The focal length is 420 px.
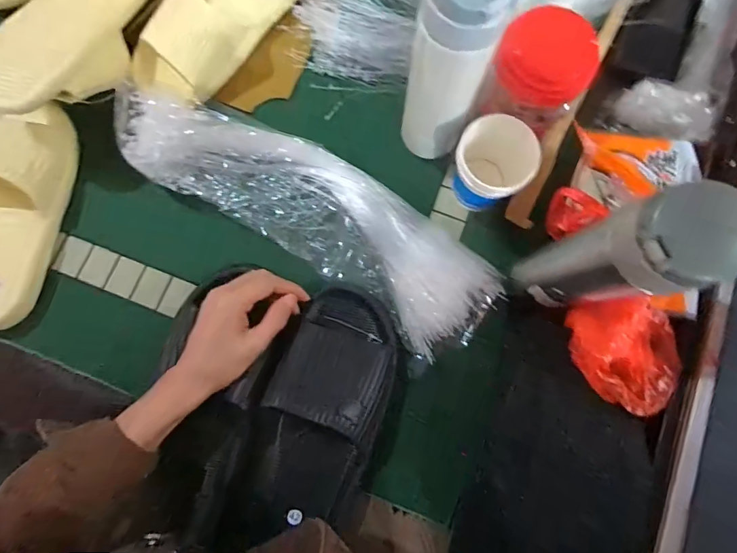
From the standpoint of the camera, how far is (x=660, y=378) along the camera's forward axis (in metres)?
0.35

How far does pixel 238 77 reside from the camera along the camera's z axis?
486 millimetres

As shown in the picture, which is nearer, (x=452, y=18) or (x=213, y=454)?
(x=452, y=18)

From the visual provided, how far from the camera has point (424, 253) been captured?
0.43 m

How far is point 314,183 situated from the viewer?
1.500ft

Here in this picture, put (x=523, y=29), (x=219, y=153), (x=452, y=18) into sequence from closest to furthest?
(x=452, y=18) < (x=523, y=29) < (x=219, y=153)

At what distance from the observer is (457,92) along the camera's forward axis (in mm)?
365

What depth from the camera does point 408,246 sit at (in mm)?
434

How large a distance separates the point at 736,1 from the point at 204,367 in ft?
2.35

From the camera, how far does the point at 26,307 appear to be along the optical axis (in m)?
0.45

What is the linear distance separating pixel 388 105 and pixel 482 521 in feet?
1.47

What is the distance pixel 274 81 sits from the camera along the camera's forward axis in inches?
19.31

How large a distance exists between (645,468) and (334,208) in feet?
1.21

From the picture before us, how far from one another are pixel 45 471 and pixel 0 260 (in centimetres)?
23.6

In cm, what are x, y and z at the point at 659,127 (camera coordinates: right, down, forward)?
(30.8, -15.8, 42.7)

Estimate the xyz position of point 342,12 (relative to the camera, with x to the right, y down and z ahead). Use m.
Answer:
(-0.031, -0.315, 0.487)

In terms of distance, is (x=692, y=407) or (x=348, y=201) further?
(x=348, y=201)

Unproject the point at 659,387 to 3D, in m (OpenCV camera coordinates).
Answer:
(0.243, 0.092, 0.349)

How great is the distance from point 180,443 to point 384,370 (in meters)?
0.20

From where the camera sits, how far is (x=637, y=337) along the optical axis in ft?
1.14

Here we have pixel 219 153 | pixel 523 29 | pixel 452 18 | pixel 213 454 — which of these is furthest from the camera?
pixel 219 153

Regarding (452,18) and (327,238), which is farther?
(327,238)

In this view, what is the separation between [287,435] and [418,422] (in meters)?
0.13
